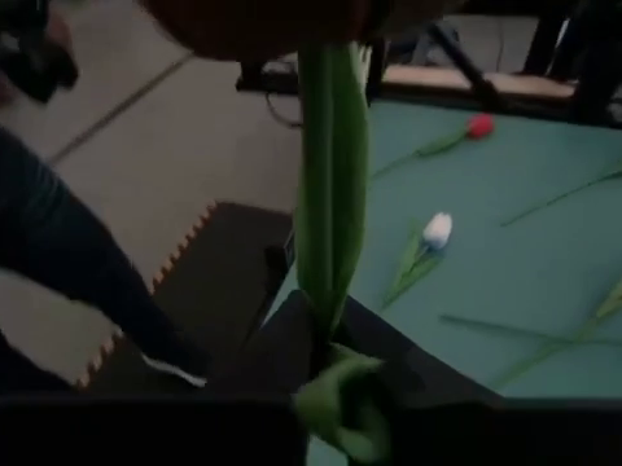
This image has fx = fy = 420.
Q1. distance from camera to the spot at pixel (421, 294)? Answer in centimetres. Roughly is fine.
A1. 49 centimetres

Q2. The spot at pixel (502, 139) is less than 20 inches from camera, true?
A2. no

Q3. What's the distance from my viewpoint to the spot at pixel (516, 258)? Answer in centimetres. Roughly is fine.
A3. 53 centimetres

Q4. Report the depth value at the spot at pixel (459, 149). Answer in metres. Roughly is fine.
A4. 0.69 metres

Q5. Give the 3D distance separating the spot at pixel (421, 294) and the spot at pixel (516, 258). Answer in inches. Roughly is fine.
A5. 5 inches

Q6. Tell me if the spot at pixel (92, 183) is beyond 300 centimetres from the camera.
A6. no

